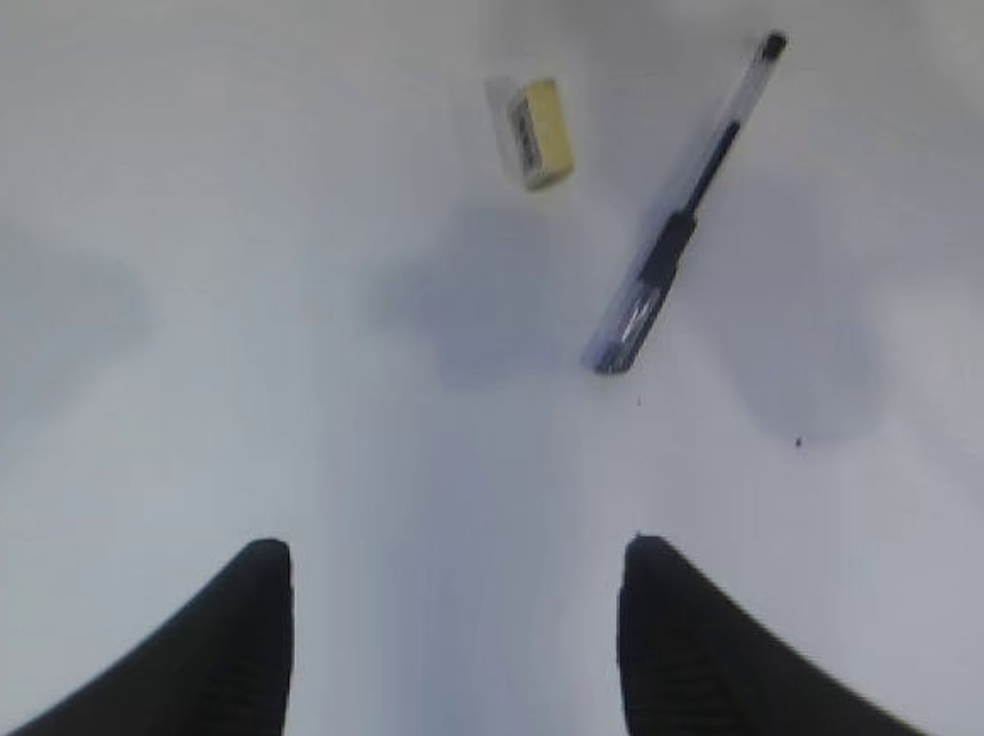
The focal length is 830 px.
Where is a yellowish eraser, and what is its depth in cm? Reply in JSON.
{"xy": [537, 122], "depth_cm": 29.2}
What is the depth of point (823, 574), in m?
0.332
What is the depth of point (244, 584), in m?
0.102
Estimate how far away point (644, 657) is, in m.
0.107
